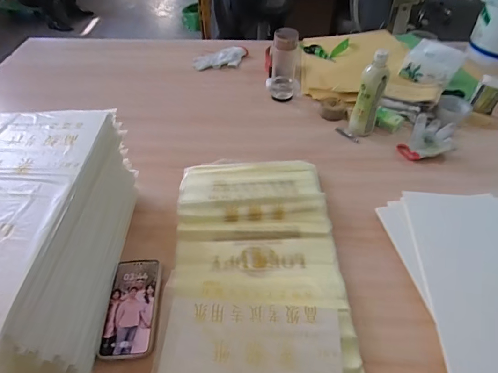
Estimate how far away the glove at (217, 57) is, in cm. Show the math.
Endpoints: (193, 60), (246, 55)
Actual size ≈ 18.7 cm
Size in pixels = √((246 - 193)² + (60 - 55)²) = 53 px
Focal length ≈ 340 px
Depth = focal length × actual size / size in pixels = 340 × 18.7 / 53 = 120.0 cm
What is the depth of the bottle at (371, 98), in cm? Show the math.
Endpoints: (383, 49), (356, 136)
Actual size ≈ 22.5 cm
Size in pixels = √((383 - 356)² + (136 - 49)²) = 91 px
Depth = focal length × actual size / size in pixels = 340 × 22.5 / 91 = 84.1 cm
